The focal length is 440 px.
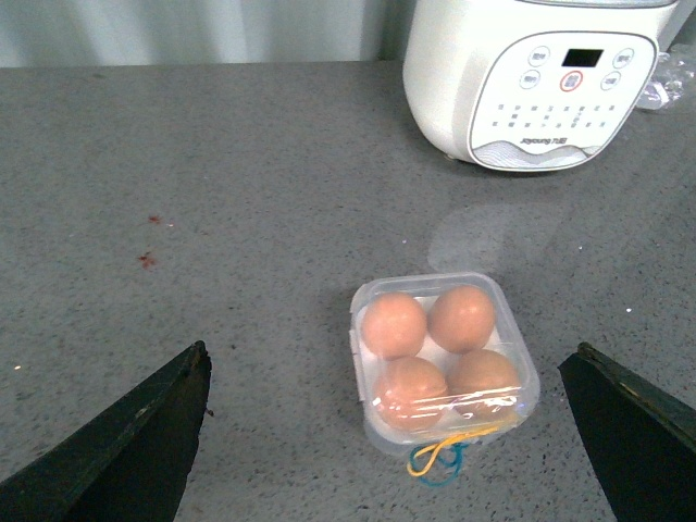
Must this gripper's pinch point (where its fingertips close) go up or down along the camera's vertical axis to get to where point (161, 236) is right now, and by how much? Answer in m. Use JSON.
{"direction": "up", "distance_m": 0.048}

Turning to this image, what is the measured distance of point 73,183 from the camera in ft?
1.34

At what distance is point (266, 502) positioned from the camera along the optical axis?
24.4 cm

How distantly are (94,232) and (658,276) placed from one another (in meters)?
0.49

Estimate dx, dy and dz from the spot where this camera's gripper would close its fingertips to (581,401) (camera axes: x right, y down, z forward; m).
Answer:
(0.042, 0.008, -0.007)

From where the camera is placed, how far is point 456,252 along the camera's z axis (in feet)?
1.25

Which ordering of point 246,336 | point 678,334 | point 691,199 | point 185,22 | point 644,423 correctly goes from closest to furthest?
1. point 644,423
2. point 246,336
3. point 678,334
4. point 691,199
5. point 185,22

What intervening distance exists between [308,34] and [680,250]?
48.7 centimetres

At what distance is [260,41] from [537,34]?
1.194ft

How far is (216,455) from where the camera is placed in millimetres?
259

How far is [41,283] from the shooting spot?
1.087ft

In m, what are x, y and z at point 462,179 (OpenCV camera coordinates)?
(0.119, -0.090, 0.447)

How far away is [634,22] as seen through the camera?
1.091ft

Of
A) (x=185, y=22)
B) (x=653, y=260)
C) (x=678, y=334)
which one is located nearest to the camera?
(x=678, y=334)

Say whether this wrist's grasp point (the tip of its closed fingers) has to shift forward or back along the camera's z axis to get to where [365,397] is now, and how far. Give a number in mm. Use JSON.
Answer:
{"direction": "forward", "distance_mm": 145}

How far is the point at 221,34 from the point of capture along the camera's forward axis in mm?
544

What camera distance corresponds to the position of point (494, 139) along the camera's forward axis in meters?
0.40

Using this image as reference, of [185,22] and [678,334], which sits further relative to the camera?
[185,22]

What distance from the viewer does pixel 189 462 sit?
0.09 metres

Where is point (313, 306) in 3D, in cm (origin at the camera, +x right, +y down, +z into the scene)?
(-2.6, 2.9, 33.3)

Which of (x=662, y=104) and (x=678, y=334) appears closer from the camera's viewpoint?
(x=678, y=334)

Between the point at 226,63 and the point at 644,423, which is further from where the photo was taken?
the point at 226,63

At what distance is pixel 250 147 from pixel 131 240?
6.42 inches

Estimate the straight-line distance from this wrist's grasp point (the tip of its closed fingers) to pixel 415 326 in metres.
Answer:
0.16

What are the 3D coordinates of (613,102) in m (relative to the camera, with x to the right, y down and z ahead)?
(0.236, -0.146, 0.382)

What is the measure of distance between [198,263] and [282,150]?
170 mm

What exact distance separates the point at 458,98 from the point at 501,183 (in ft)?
0.35
